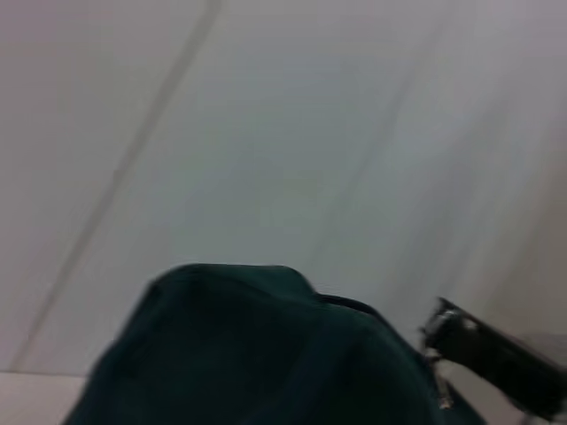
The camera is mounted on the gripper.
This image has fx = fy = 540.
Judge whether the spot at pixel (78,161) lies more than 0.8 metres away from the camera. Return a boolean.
false
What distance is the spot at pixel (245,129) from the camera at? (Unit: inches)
Depth: 22.9 inches.
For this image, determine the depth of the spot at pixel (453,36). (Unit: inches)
Looks like 33.0 inches.
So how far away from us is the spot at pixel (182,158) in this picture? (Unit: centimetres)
Roughly 53.3 centimetres from the viewpoint.
